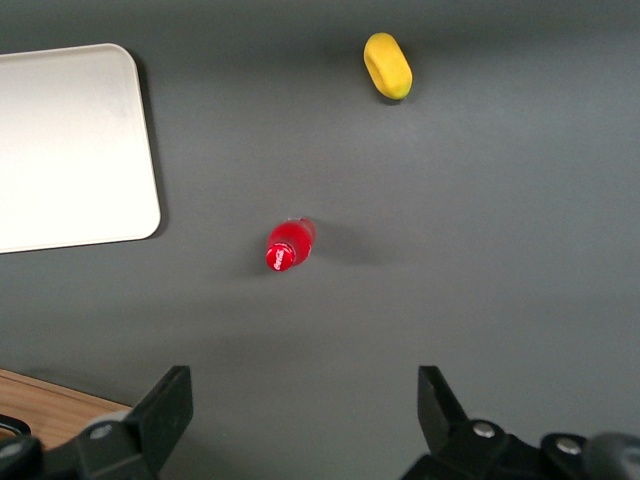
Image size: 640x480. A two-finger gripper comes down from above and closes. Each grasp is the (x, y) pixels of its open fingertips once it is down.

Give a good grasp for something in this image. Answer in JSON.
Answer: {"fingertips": [[265, 233], [311, 259]]}

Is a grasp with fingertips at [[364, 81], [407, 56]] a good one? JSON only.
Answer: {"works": true}

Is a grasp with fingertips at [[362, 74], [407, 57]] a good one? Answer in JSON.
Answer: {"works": true}

